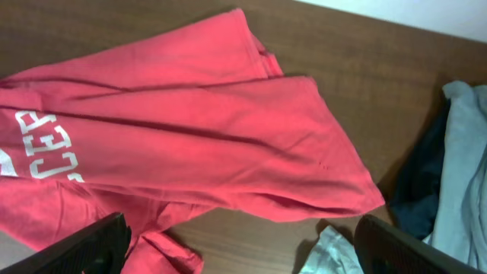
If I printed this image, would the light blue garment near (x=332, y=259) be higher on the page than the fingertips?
No.

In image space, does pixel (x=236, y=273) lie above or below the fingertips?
Below.

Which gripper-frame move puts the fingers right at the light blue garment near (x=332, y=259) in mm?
right 122, down 217 and forward 161

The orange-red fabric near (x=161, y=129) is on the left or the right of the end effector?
left

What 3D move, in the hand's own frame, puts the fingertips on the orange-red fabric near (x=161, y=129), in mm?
left 120, down 72 and forward 265

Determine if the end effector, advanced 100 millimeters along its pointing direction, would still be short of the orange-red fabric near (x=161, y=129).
Yes.

